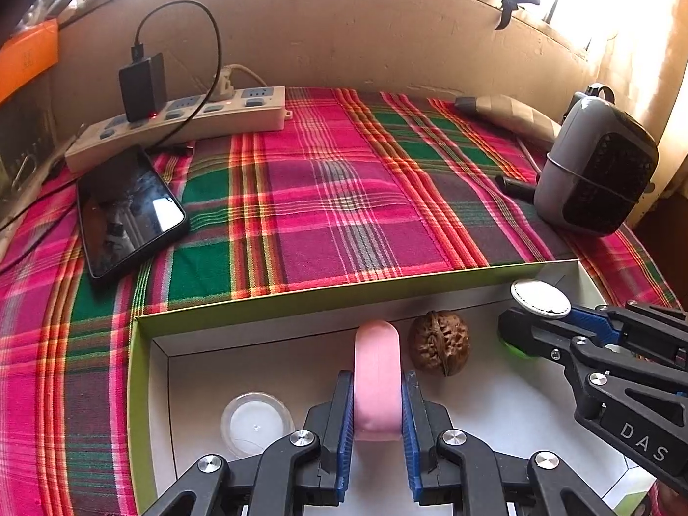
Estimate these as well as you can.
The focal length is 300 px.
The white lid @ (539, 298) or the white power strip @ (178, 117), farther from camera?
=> The white power strip
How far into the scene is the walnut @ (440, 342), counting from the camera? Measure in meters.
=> 0.124 meters
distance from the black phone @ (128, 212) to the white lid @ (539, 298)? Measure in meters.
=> 0.255 meters
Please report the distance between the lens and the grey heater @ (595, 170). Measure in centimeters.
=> 18.0 centimeters
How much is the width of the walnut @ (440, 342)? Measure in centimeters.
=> 2.7 centimeters
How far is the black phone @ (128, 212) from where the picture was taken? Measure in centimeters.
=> 14.6 centimeters
